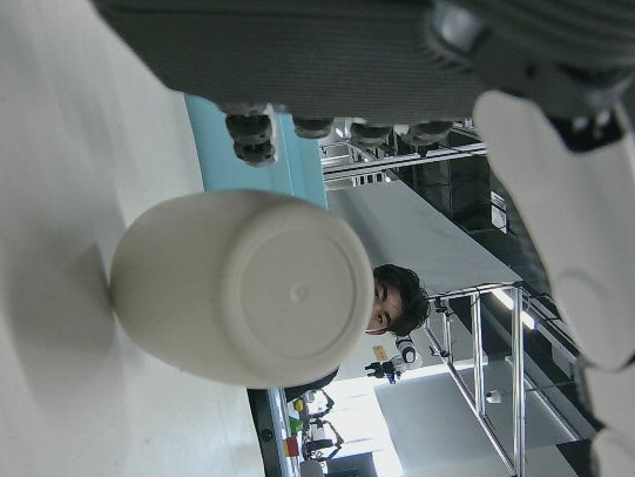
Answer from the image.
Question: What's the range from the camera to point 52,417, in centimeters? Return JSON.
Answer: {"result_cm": 16.4}

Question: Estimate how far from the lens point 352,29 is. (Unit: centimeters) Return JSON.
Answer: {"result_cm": 7.9}

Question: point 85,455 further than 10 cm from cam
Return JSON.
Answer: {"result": true}

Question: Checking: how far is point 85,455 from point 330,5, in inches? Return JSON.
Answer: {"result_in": 6.7}

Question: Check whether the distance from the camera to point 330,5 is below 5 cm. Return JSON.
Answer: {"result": false}

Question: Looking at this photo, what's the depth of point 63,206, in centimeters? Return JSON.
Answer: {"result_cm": 19.9}

